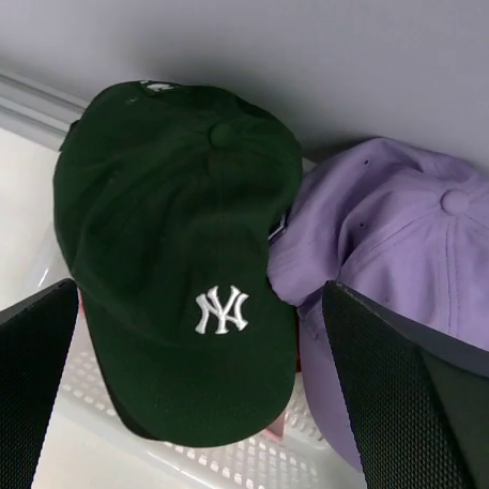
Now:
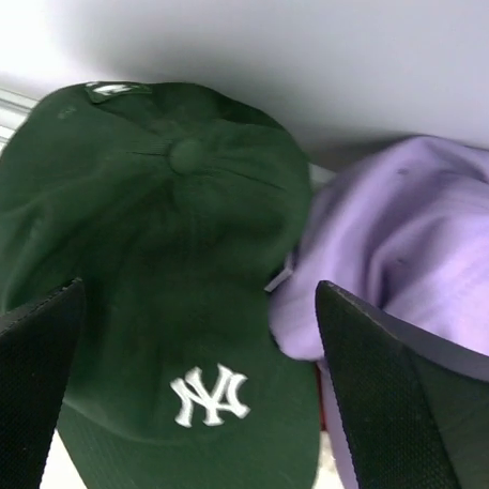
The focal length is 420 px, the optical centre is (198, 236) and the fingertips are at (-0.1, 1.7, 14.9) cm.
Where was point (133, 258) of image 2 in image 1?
[176, 206]
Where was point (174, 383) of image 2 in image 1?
[199, 298]
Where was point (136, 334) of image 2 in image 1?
[178, 257]
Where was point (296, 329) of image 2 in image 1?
[285, 271]
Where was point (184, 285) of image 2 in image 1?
[213, 225]
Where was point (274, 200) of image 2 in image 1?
[277, 171]
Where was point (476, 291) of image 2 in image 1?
[408, 242]
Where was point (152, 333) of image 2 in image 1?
[189, 257]
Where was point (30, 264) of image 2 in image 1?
[103, 205]
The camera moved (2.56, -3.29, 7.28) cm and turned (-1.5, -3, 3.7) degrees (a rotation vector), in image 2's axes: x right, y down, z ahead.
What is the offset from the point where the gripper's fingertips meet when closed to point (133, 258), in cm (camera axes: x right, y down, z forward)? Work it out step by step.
In image 1: (176, 206)
Lens distortion: small
Without the rotation = (176, 206) rotated by (1.5, 3, -3.7) degrees = (196, 196)
Shift in x = 196 - 133 = 63 px
Pixels from centre = 196 - 198 = -2 px
Depth = (focal length * move right - pixels from centre * move ahead) / shift = (420 * 2.56 - (-2) * 7.28) / 63 = (1075.2 - (-14.56)) / 63 = 1089.76 / 63 = 17.3 cm
Right of the camera = (x - centre x) * depth / focal length = (133 - 198) * 17.3 / 420 = -2.7 cm
Down from the camera = (y - centre y) * depth / focal length = (258 - 236) * 17.3 / 420 = 0.9 cm
From the fingertips = (right, down, depth) - fingertips = (-2.7, 0.9, 17.3) - (-0.1, 1.7, 14.9) = (-2.6, -0.8, 2.4) cm
Would closing now pinch that exact spot? no
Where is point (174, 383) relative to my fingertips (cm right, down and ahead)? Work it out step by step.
In image 1: (199, 298)
Lens distortion: small
Without the rotation = (199, 298) rotated by (1.5, 3, -3.7) degrees = (225, 286)
Shift in y = 286 - 383 = -97 px
Pixels from centre = 286 - 236 = 50 px
Depth = (focal length * move down - pixels from centre * move ahead) / shift = (420 * (-3.29) - 50 * 7.28) / (-97) = (-1381.8 - 364) / (-97) = -1745.8 / (-97) = 18.0 cm
Right of the camera = (x - centre x) * depth / focal length = (174 - 198) * 18.0 / 420 = -1.0 cm
Down from the camera = (y - centre y) * depth / focal length = (383 - 236) * 18.0 / 420 = 6.3 cm
From the fingertips = (right, down, depth) - fingertips = (-1.0, 6.3, 18.0) - (-0.1, 1.7, 14.9) = (-0.9, 4.6, 3.1) cm
Would closing now pinch that exact spot? no
